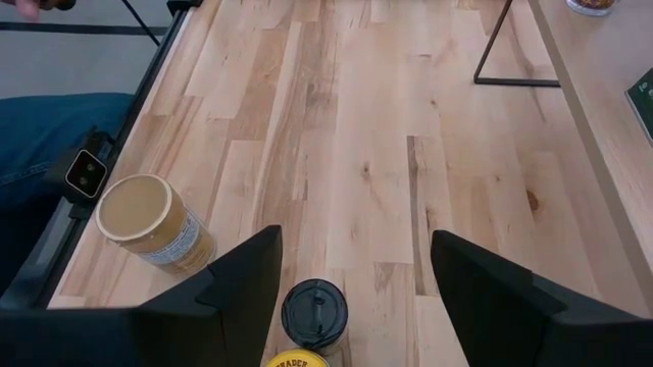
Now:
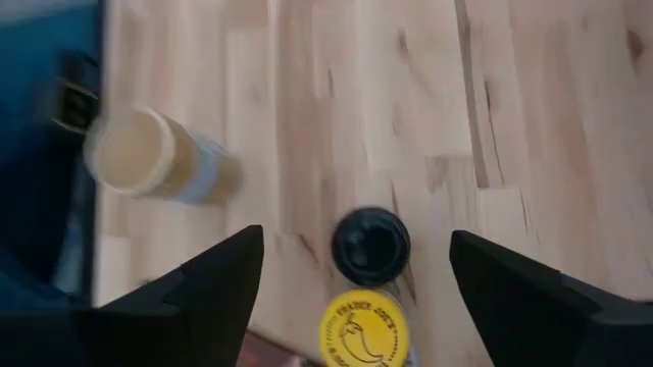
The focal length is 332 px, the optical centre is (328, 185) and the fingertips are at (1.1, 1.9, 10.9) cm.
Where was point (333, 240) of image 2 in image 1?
[284, 303]
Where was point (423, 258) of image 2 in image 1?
[363, 352]
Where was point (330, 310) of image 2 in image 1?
[269, 365]
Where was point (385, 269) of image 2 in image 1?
[325, 335]
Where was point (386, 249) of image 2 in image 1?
[328, 316]
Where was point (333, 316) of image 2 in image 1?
out of view
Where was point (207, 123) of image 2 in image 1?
[196, 203]
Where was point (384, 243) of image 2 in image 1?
[329, 312]
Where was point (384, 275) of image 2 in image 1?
[323, 340]
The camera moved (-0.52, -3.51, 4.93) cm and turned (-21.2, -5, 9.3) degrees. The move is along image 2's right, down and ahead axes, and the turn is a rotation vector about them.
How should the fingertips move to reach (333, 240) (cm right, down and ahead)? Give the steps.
Same point in image 1: (284, 303)
Lens distortion: small
With the camera's turn undone = (284, 303) rotated by (21.2, 5, -9.3) degrees = (324, 179)
Shift in y = 179 - 240 = -61 px
Pixels from centre = 179 - 185 = -6 px
Depth = (focal length * move down - pixels from centre * move ahead) / shift = (332 * (-3.51) - (-6) * 4.93) / (-61) = (-1165.32 - (-29.58)) / (-61) = -1135.74 / (-61) = 18.6 cm
Right of the camera = (x - centre x) * depth / focal length = (333 - 328) * 18.6 / 332 = 0.3 cm
Down from the camera = (y - centre y) * depth / focal length = (240 - 185) * 18.6 / 332 = 3.1 cm
From the fingertips = (right, down, depth) - fingertips = (0.3, 3.1, 18.6) - (1.1, 1.9, 10.9) = (-0.8, 1.2, 7.7) cm
Is that point where the fingertips would close? no
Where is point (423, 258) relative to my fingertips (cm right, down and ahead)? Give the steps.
Same point in image 1: (363, 352)
Lens distortion: small
With the camera's turn undone = (363, 352) rotated by (21.2, 5, -9.3) degrees = (403, 210)
Shift in y = 210 - 258 = -48 px
Pixels from centre = 210 - 185 = 25 px
Depth = (focal length * move down - pixels from centre * move ahead) / shift = (332 * (-3.51) - 25 * 4.93) / (-48) = (-1165.32 - 123.25) / (-48) = -1288.57 / (-48) = 26.8 cm
Right of the camera = (x - centre x) * depth / focal length = (423 - 328) * 26.8 / 332 = 7.7 cm
Down from the camera = (y - centre y) * depth / focal length = (258 - 185) * 26.8 / 332 = 5.9 cm
From the fingertips = (right, down, depth) - fingertips = (7.7, 5.9, 26.8) - (1.1, 1.9, 10.9) = (6.6, 4.0, 15.9) cm
Is that point where the fingertips would close? no
